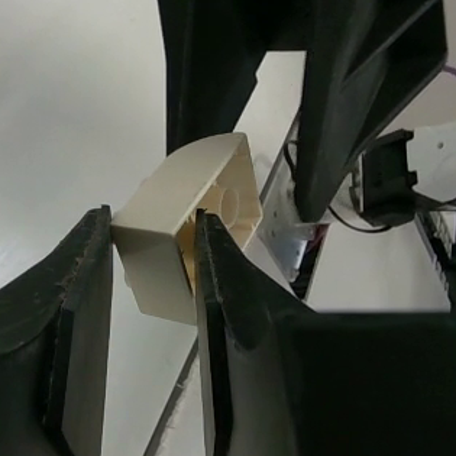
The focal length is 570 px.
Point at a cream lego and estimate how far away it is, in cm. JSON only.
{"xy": [177, 236], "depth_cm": 13.4}
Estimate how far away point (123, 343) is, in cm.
42.1
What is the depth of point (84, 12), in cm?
45.4
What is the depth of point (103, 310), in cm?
12.5
